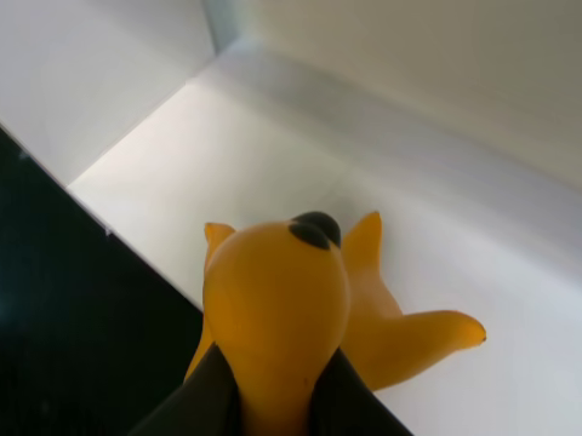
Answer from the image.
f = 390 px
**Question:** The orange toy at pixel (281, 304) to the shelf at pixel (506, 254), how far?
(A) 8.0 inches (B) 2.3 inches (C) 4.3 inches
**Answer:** (A) 8.0 inches

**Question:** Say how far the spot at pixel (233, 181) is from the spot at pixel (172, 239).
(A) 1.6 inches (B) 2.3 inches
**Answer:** (B) 2.3 inches

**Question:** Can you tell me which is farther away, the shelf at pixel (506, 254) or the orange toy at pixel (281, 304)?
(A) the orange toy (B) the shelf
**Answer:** (B) the shelf

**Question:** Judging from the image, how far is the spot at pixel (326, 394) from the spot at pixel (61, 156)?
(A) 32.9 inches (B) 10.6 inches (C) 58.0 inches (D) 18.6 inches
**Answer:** (B) 10.6 inches

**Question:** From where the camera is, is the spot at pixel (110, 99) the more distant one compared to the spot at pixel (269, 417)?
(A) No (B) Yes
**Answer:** (B) Yes

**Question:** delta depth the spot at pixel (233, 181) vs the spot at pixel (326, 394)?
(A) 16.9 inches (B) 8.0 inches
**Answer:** (B) 8.0 inches

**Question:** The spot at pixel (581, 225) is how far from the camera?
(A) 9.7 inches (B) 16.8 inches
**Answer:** (A) 9.7 inches

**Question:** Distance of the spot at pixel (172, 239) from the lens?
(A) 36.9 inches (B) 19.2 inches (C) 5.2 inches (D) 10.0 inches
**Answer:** (D) 10.0 inches

